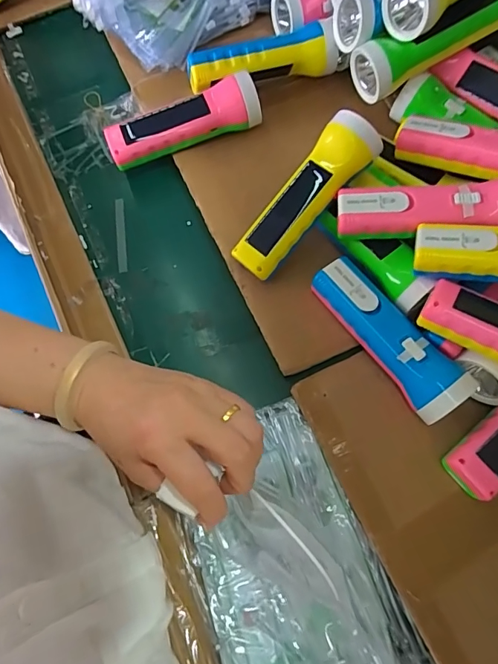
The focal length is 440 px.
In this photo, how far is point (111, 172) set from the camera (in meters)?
0.494

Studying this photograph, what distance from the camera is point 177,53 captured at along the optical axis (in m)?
0.493

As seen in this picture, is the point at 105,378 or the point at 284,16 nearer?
the point at 105,378

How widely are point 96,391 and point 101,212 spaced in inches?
10.47

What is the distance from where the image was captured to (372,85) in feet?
1.460

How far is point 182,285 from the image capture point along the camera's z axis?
1.484ft

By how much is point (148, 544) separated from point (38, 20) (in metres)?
0.641

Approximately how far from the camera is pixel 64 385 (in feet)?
0.959

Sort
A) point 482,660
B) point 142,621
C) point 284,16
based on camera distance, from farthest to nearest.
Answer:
point 284,16 > point 482,660 > point 142,621

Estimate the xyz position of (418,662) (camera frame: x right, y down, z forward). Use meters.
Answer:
(0.132, 0.258, 0.341)

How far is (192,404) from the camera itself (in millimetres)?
273

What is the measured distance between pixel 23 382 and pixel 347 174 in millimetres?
306

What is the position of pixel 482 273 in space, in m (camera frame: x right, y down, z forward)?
(0.183, -0.046, 0.344)

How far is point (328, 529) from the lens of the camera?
36.6cm

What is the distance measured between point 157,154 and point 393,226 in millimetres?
257

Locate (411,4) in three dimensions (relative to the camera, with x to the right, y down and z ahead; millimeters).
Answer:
(149, -301, 402)

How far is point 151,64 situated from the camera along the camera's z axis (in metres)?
0.494

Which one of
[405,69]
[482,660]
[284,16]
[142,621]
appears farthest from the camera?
[284,16]

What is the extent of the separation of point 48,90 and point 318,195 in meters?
0.393

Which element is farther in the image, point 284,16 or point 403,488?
point 284,16

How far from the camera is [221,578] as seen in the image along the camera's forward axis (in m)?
0.360

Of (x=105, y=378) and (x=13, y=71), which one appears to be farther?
(x=13, y=71)

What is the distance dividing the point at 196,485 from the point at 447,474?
0.235m
